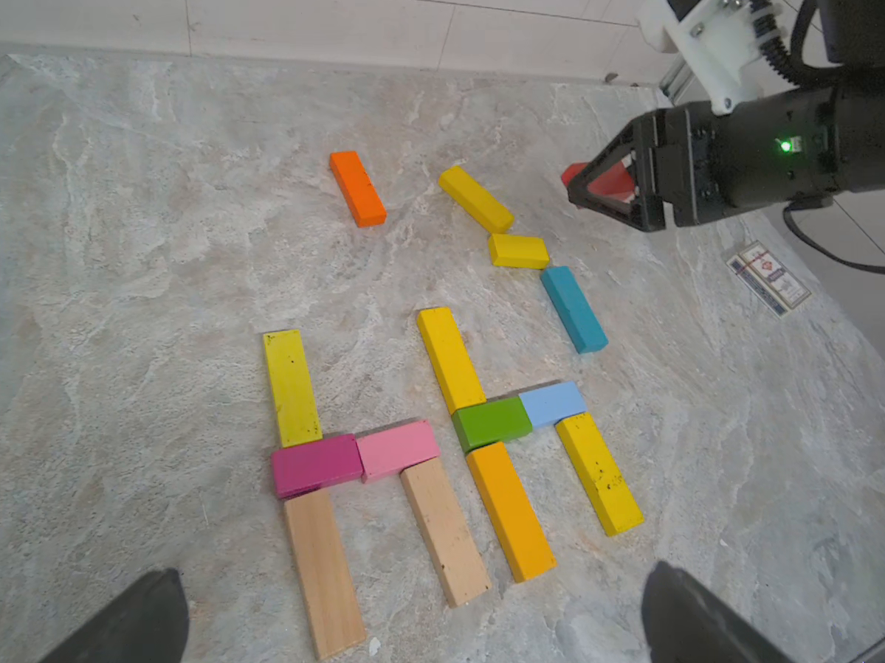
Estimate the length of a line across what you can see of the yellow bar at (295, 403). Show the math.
Real span: about 8.2 cm
Endpoints: (283, 331), (302, 442)
Apparent span = sqrt((302 - 283)^2 + (442 - 331)^2) = 113 px
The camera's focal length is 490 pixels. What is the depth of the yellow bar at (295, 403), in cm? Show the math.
Depth = focal length * real span / apparent span = 490 * 8.2 / 113 = 35.6 cm
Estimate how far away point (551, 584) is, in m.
0.349
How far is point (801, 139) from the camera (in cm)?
27.1
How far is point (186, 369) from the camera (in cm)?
35.9
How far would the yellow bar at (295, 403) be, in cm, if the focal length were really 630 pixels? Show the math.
Depth = focal length * real span / apparent span = 630 * 8.2 / 113 = 45.7 cm
